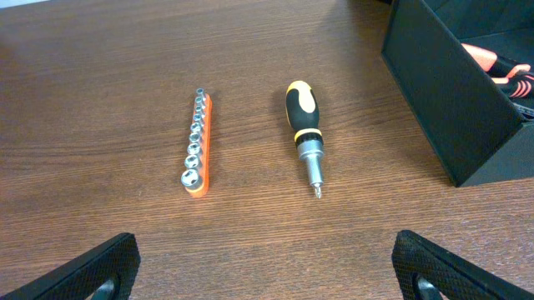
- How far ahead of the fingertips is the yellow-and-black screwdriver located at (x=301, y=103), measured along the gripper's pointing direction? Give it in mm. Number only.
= 171
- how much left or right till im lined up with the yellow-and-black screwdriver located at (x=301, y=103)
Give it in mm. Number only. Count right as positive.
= +32
